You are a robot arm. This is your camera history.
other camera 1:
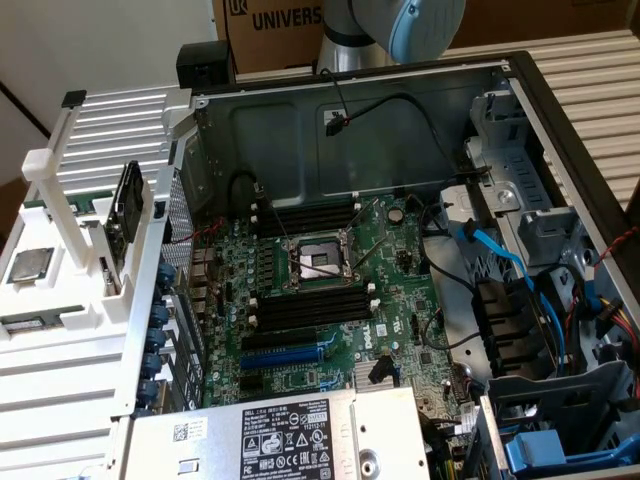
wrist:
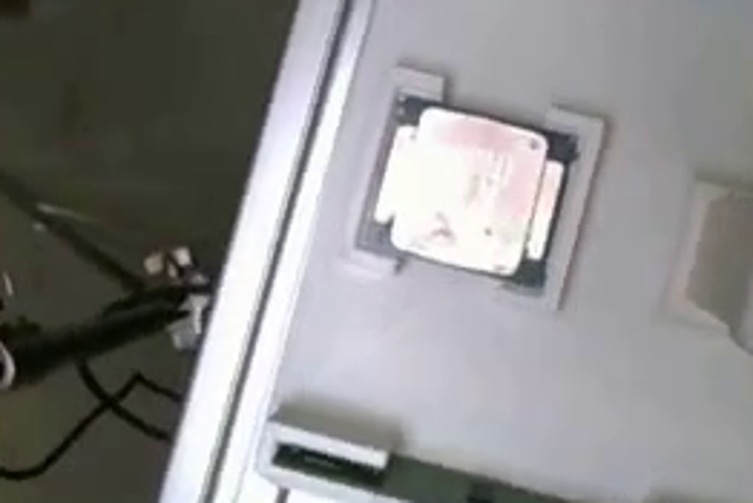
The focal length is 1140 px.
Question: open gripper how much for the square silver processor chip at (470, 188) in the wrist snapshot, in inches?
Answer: 2.0 inches

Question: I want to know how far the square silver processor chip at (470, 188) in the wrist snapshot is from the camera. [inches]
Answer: 12.5 inches

